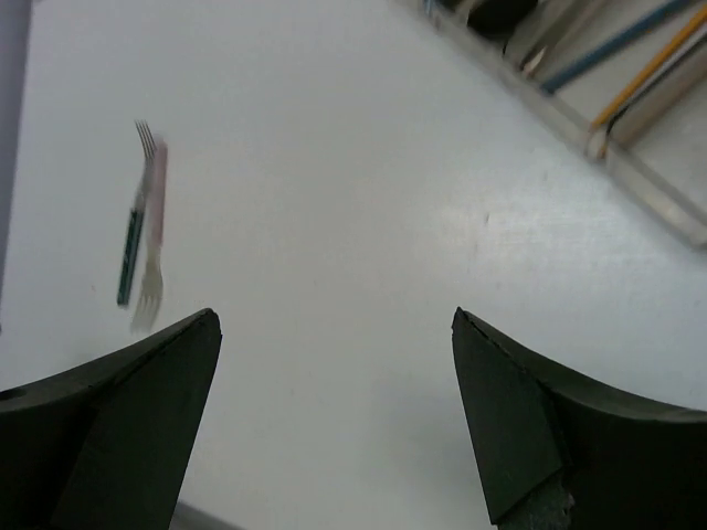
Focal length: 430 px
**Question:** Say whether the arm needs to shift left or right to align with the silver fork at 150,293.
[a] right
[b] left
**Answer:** [b]

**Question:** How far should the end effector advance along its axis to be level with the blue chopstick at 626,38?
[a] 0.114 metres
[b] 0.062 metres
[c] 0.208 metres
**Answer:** [c]

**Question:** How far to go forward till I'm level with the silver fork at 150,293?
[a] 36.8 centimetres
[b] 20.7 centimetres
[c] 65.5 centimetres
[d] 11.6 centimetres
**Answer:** [b]

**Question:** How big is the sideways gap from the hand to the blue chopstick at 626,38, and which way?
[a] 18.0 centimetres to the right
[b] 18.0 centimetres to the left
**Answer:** [a]

